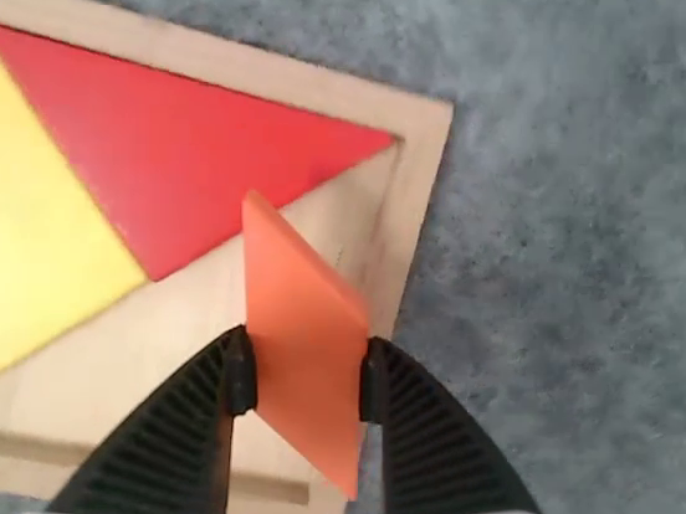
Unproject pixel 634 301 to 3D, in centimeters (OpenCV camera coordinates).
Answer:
(8.0, 1.2, 16.0)

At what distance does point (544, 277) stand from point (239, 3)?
0.10 metres

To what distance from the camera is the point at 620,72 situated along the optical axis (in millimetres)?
146

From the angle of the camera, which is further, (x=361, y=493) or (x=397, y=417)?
(x=361, y=493)

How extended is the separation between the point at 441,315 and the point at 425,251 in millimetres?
19

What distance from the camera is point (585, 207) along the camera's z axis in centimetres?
15.3

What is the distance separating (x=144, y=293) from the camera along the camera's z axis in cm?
14.3

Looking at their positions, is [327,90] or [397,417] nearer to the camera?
[397,417]

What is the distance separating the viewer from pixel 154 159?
13.4cm

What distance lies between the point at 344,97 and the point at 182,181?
45 mm

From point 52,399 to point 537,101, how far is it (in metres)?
0.15

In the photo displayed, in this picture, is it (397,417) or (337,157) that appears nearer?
(397,417)

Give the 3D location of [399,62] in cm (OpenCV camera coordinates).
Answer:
(1.4, -4.8, 14.0)

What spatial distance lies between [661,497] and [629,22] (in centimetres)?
13.6

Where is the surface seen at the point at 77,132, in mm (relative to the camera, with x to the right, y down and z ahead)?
(-62, -29, 131)

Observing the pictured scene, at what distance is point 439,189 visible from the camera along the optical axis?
148 millimetres

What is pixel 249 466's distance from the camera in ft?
0.51

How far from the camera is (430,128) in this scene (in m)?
0.14

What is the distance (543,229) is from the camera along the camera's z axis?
153 mm

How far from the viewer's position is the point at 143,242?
137 millimetres

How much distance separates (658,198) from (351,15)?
0.09 m
